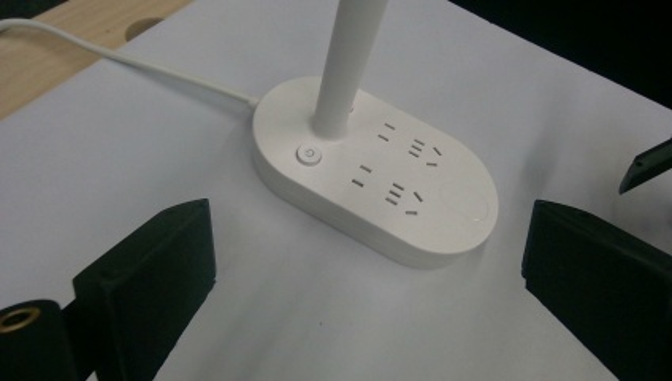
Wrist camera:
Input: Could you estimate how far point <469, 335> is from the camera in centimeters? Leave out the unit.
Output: 21.7
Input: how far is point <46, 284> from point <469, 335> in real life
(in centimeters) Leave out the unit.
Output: 24.8
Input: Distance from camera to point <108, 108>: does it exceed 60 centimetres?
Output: no
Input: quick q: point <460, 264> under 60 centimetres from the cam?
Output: yes
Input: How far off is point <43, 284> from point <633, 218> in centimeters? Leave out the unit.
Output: 42.9
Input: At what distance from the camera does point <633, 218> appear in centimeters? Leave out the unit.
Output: 29.3
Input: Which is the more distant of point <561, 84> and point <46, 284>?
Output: point <561, 84>
